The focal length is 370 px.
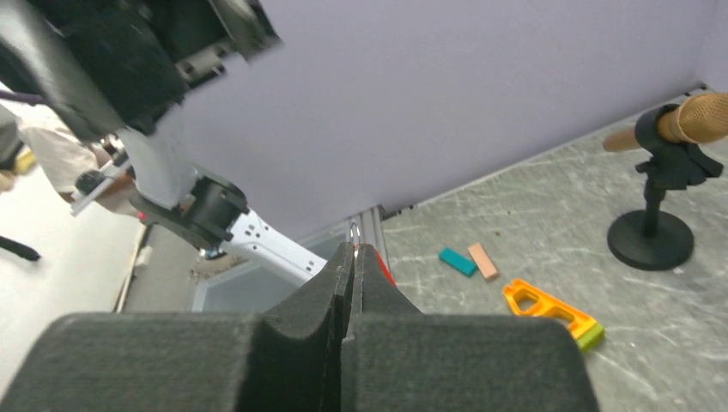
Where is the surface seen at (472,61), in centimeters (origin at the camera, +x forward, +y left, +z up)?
(67.3, -18.5, 25.9)

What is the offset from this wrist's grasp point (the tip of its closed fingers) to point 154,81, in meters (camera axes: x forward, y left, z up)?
(0.044, 0.107, 0.083)

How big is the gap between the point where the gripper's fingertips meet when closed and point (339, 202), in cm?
72.2

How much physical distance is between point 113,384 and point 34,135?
4.881 ft

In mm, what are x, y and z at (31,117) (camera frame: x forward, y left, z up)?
(1128, 1039, 267)

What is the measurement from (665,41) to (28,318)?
293.7 centimetres

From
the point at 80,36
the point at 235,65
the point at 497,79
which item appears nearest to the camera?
the point at 80,36

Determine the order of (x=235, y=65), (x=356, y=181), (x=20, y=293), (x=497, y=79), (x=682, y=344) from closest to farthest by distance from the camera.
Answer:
1. (x=682, y=344)
2. (x=235, y=65)
3. (x=497, y=79)
4. (x=356, y=181)
5. (x=20, y=293)

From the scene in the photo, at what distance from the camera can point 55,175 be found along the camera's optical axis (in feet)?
3.755

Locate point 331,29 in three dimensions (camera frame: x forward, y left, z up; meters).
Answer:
(0.607, 0.064, 0.286)

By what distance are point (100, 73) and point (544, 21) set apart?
26.76 inches

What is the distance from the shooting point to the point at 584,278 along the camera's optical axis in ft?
1.946

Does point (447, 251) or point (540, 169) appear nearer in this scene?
point (447, 251)

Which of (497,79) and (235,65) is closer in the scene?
(235,65)

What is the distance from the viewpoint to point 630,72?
72.6 cm

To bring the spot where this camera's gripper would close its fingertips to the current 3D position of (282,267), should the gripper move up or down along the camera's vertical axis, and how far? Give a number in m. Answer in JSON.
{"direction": "down", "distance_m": 0.073}

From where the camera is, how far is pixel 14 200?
2.215m

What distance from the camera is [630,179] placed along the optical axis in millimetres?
667

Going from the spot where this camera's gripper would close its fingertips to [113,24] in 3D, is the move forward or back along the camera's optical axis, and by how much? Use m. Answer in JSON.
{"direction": "forward", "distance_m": 0.031}

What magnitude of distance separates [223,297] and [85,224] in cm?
229.2

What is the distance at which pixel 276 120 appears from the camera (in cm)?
70.6

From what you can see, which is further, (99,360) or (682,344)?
(682,344)

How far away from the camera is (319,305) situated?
8.4cm

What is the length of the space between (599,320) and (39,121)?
5.001 ft

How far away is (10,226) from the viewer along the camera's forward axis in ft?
7.015

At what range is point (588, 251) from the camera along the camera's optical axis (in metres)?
0.617

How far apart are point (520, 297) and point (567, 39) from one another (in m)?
0.466
